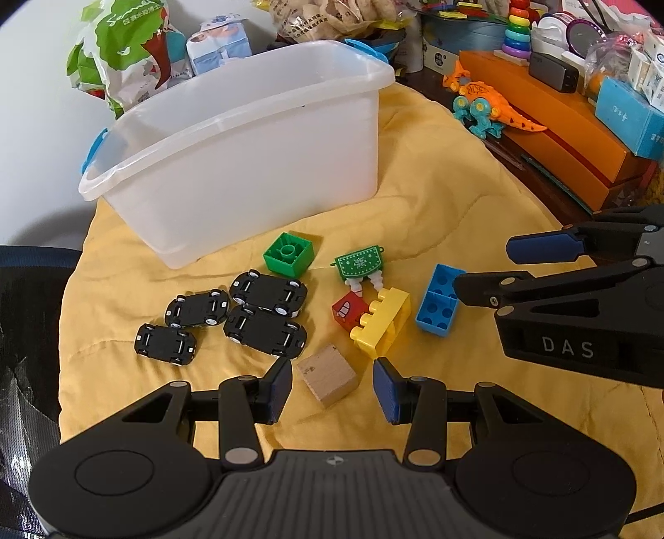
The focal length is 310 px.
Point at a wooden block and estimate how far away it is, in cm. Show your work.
Location: (328, 375)
Edge pixels: (315, 354), (342, 397)
Apparent span = sqrt((342 - 315)^2 + (397 - 354)^2) = 51 px
Real span: about 3.4 cm
Distance = focal length * real span / apparent span = 310 * 3.4 / 51 = 20.7 cm
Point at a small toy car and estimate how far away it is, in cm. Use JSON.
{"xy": [282, 296], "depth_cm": 23.9}
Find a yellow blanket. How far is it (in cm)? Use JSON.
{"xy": [448, 205], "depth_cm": 26.8}
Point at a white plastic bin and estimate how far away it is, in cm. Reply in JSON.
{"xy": [268, 141], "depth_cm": 21.1}
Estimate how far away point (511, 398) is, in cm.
8.1
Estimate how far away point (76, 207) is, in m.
0.607
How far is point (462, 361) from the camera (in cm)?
20.4
